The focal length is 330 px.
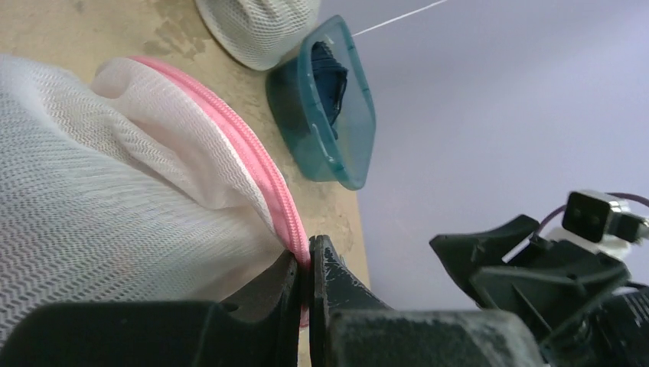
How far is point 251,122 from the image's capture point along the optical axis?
0.428m

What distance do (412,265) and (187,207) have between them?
704 millimetres

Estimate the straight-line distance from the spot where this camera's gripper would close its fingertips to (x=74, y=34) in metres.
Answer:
0.236

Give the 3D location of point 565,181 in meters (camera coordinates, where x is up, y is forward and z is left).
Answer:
(0.011, 0.670, -0.487)

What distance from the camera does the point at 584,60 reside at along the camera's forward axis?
0.687m

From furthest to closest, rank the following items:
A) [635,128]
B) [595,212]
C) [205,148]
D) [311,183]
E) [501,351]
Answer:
1. [635,128]
2. [311,183]
3. [595,212]
4. [205,148]
5. [501,351]

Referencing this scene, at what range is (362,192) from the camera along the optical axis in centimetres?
82.9

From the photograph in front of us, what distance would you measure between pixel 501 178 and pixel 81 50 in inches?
29.09

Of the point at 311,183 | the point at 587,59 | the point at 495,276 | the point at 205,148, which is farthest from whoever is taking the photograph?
the point at 587,59

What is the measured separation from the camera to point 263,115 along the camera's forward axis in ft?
1.512

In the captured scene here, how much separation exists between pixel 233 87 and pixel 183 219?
0.323 m

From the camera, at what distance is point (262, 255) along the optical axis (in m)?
0.127

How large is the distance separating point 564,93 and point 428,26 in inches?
13.91

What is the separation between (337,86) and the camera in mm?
648

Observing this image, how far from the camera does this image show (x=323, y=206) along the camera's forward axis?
0.594 metres

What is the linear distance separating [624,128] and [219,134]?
82.8 centimetres

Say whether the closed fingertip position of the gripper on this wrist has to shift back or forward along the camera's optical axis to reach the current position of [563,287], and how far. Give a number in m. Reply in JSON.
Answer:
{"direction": "forward", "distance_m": 0.098}

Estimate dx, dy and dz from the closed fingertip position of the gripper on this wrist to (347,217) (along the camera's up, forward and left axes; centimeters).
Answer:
(-4.1, 56.1, -4.7)

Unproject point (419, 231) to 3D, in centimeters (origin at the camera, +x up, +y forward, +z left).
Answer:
(-10.4, 76.4, -21.0)

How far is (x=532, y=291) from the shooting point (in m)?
0.246

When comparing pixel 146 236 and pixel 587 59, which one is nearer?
pixel 146 236

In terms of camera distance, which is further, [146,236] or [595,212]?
[595,212]

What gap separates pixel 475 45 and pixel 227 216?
2.742 feet

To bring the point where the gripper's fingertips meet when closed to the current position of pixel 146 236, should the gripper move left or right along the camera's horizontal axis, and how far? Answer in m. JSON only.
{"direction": "left", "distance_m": 0.059}

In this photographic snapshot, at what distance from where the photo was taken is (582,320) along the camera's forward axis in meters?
0.272

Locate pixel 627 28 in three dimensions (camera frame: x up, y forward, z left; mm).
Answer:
(323, 667, -609)
